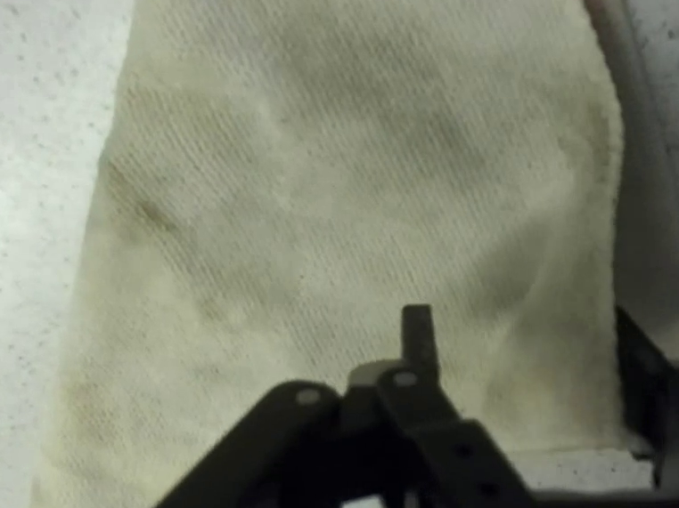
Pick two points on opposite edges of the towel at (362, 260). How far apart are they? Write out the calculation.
Physical size ≈ 15.9 cm
Edge pixels: (81, 260), (611, 260)
Size in pixels = 611 - 81 = 530 px
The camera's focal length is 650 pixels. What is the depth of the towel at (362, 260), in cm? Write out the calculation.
Depth = focal length * physical size / size in pixels = 650 * 15.9 / 530 = 19.5 cm
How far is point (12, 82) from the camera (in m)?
0.19
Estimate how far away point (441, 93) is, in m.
0.17
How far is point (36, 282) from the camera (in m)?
0.22
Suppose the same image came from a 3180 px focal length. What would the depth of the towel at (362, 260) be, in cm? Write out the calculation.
Depth = focal length * physical size / size in pixels = 3180 * 15.9 / 530 = 95.4 cm
